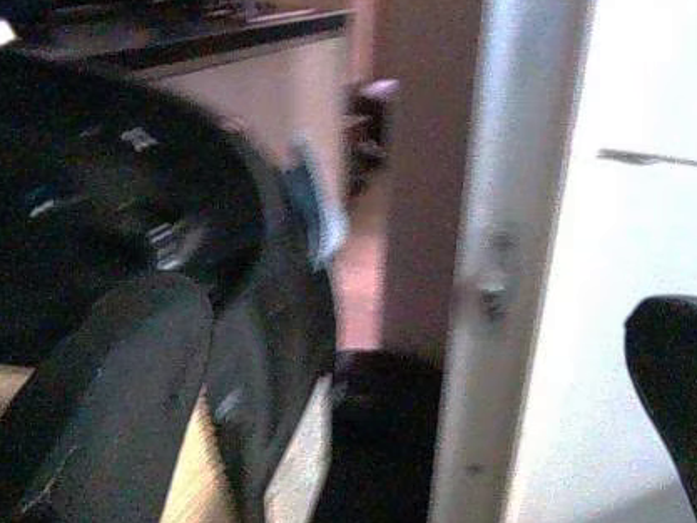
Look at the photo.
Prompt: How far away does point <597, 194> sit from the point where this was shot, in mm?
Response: 316

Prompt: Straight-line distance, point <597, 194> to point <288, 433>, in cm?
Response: 18.1

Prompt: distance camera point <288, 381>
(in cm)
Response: 24.7

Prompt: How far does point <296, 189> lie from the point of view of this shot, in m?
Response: 0.265

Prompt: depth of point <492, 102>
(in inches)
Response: 11.8

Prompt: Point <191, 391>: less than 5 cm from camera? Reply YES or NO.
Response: NO

